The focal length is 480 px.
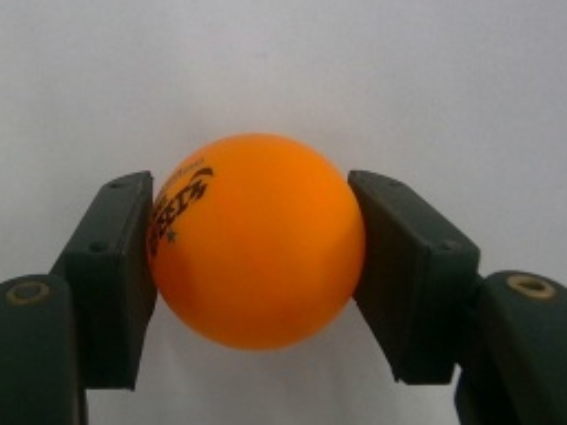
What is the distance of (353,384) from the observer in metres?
0.120

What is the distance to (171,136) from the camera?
11.7 centimetres

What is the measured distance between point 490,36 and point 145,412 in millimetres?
125

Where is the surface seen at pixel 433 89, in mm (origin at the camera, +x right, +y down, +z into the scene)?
(36, -30, 123)

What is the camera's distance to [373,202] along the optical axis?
0.090 meters

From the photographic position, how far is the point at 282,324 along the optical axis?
0.267 ft

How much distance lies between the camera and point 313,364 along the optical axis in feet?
0.391

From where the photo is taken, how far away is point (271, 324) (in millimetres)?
81

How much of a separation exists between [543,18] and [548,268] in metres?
0.060

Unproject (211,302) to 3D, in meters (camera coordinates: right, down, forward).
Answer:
(-0.012, 0.015, 0.079)

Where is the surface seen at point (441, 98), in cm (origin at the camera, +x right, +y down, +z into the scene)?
(3.8, -2.8, 12.4)

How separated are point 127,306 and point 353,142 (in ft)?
0.235

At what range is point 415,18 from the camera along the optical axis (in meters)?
0.124

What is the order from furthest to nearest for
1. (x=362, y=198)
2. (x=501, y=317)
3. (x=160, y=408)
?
(x=160, y=408) → (x=362, y=198) → (x=501, y=317)

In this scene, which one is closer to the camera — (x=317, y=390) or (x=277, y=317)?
(x=277, y=317)

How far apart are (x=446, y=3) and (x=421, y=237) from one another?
0.076m

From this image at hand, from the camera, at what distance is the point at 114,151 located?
11.6 centimetres

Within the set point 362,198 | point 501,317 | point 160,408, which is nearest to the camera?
point 501,317

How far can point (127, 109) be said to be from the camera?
11.7cm

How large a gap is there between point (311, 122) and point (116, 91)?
49mm

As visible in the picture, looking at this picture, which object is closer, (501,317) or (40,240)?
(501,317)

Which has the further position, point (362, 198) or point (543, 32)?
point (543, 32)
